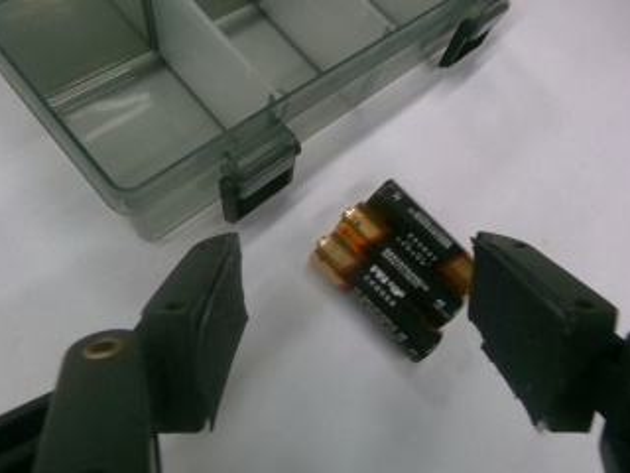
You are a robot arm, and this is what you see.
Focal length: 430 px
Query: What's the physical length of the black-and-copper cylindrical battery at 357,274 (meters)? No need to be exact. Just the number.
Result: 0.05
